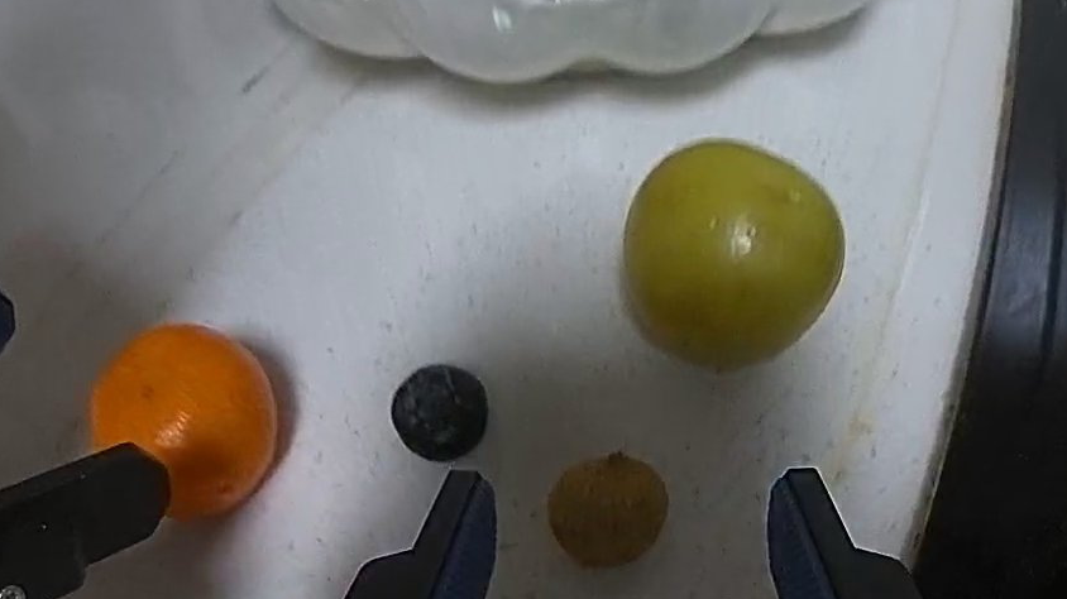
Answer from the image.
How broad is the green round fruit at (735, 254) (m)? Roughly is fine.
0.05 meters.
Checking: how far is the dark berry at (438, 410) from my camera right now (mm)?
163 millimeters.
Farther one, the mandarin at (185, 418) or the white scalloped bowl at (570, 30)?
The white scalloped bowl.
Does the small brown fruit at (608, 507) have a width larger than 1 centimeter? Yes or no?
Yes.
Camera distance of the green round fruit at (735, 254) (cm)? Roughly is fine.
15 centimeters.
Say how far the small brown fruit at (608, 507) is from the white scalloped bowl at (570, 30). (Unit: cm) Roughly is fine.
11 centimeters.
